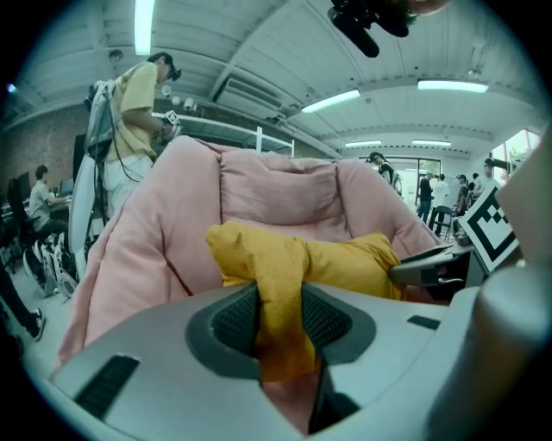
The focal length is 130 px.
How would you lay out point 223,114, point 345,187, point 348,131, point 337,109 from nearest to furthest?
point 345,187, point 223,114, point 337,109, point 348,131

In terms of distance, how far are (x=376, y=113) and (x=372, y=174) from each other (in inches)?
149.85

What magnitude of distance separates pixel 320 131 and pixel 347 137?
3.027 ft

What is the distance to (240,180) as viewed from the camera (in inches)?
11.23

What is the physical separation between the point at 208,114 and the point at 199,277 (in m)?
3.18

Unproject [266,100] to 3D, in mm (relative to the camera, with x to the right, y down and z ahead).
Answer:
(-231, -2390, 2077)

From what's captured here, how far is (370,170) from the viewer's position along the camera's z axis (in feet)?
1.24

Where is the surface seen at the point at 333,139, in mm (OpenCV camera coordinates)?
(1921, -2808, 3956)

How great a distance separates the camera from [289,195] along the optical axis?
31.2cm

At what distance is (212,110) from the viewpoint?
206.3 centimetres

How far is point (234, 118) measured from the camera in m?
2.40

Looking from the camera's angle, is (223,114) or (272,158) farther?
(223,114)

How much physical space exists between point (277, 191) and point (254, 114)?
10.807 feet

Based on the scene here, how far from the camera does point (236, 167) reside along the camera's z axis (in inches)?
11.38

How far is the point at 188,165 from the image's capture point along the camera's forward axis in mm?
212

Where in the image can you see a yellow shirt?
[139, 104]

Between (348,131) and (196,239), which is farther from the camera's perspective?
(348,131)

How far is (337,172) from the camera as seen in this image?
42.1 cm
